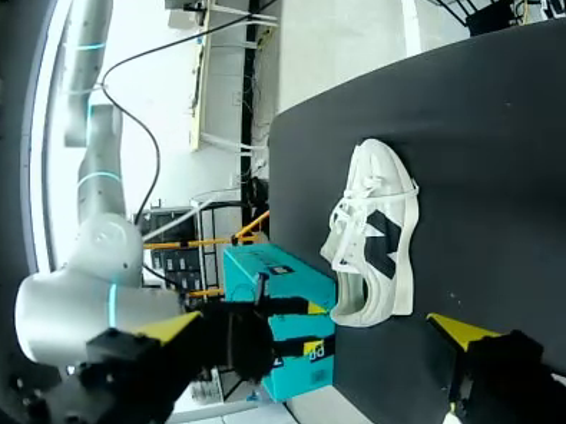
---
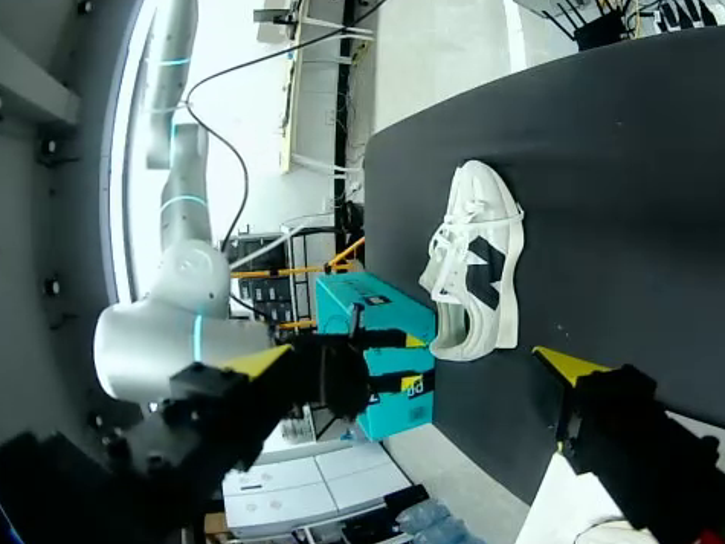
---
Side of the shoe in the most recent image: right.
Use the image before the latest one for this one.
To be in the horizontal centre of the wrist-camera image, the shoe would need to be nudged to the left.
